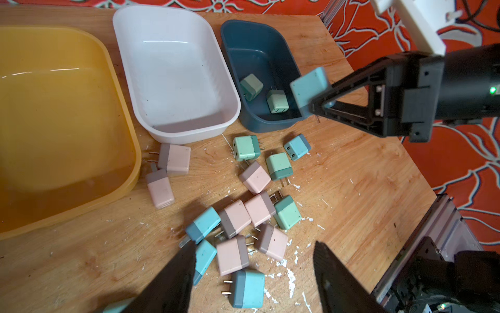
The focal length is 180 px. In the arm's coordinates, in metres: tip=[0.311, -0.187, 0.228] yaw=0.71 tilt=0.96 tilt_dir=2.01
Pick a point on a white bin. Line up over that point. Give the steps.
White bin: at (186, 106)
Spot straight below the gripper: (208, 243)
Gap right in the image ≈ -0.062 m
Gap up in the image ≈ 0.224 m
Image right, in the arm's axes = (cos(yaw), sin(yaw)) = (cos(0.71), sin(0.71)) = (0.758, 0.652)
Image up, in the arm's axes = (-sin(yaw), cos(yaw)) = (-0.652, 0.758)
Move = gap right × image right + gap up × image up = -0.062 × (0.758, 0.652) + 0.224 × (-0.652, 0.758) = (-0.193, 0.129) m
Target = tip + move = (0.311, -0.187) + (-0.193, 0.129) = (0.118, -0.058) m
Distance to move = √((-0.193)² + 0.129²) = 0.232 m
Lined up before moving (within 0.02 m)? 0.232 ≥ 0.02, so no
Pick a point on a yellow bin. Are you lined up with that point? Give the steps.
Yellow bin: at (70, 151)
Spot straight below the gripper: (208, 243)
Gap right in the image ≈ -0.202 m
Gap up in the image ≈ 0.112 m
Image right, in the arm's axes = (cos(yaw), sin(yaw)) = (cos(0.71), sin(0.71)) = (0.758, 0.652)
Image up, in the arm's axes = (-sin(yaw), cos(yaw)) = (-0.652, 0.758)
Move = gap right × image right + gap up × image up = -0.202 × (0.758, 0.652) + 0.112 × (-0.652, 0.758) = (-0.226, -0.047) m
Target = tip + move = (0.311, -0.187) + (-0.226, -0.047) = (0.085, -0.234) m
Distance to move = √((-0.226)² + (-0.047)²) = 0.231 m
Lined up (within 0.02 m)? 0.231 ≥ 0.02, so no
